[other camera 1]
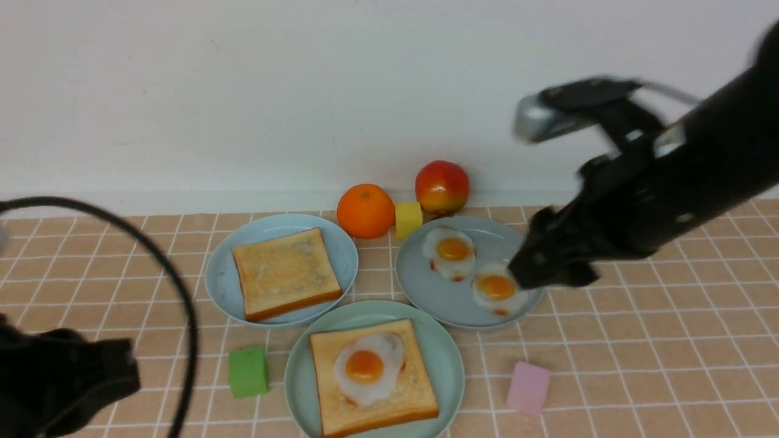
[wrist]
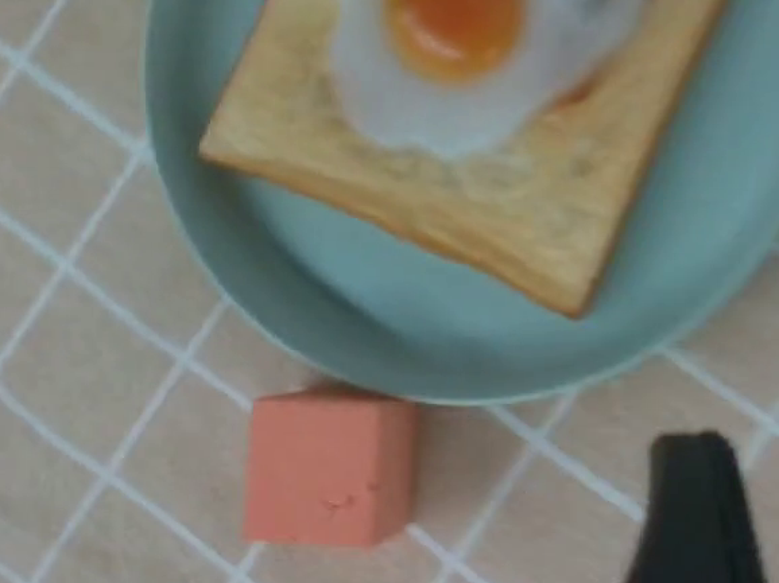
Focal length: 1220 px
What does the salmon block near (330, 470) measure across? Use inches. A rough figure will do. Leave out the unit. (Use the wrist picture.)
2
